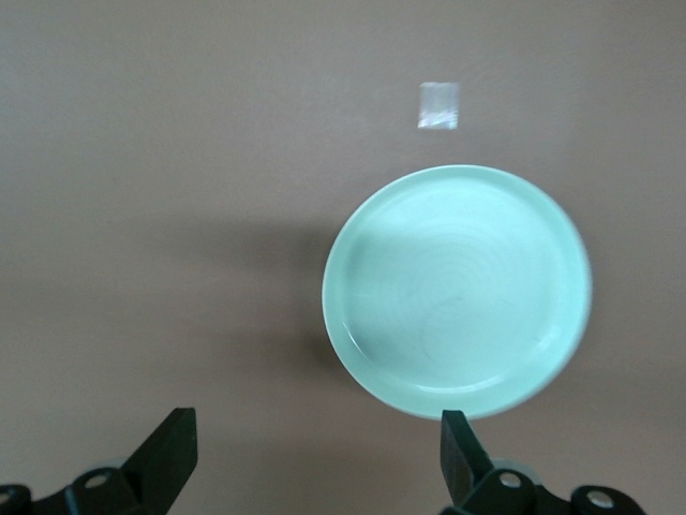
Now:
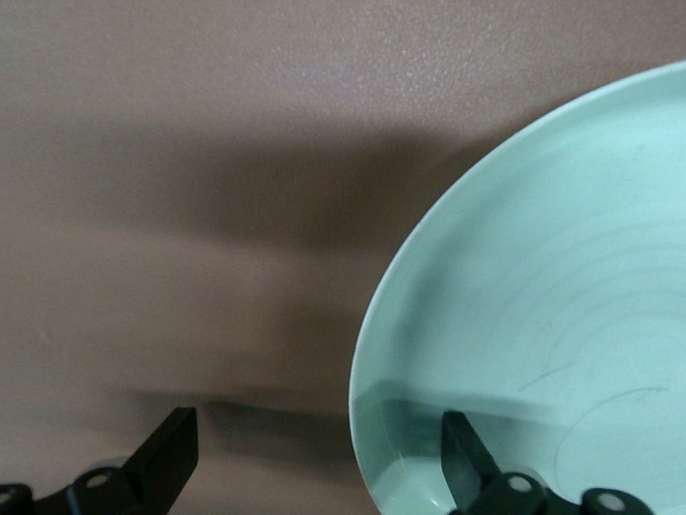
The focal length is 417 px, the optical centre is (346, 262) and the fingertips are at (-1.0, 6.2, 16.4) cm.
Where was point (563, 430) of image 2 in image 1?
[421, 322]
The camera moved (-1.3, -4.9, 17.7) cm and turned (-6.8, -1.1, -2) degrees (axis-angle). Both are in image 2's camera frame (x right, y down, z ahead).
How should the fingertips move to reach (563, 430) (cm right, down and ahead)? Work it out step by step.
In image 1: (421, 322)
Lens distortion: small
Corrected for the turn = (421, 322) rotated by (6.8, 1.1, 2) degrees = (427, 275)
Parallax in y = 275 - 430 = -155 px
Pixels from centre = 275 - 262 = 13 px
Depth = (focal length * move down - pixels from centre * move ahead) / parallax = (417 * (-4.9) - 13 * 17.7) / (-155) = (-2043.3 - 230.1) / (-155) = -2273.4 / (-155) = 14.7 cm
Right of the camera: about 7.8 cm
Down from the camera: about 6.0 cm
Offset = (right, down, depth) - fingertips = (7.8, 6.0, 14.7) - (-1.0, 6.2, 16.4) = (8.8, -0.2, -1.7) cm
If I closed now, would that point be between the fingertips? no
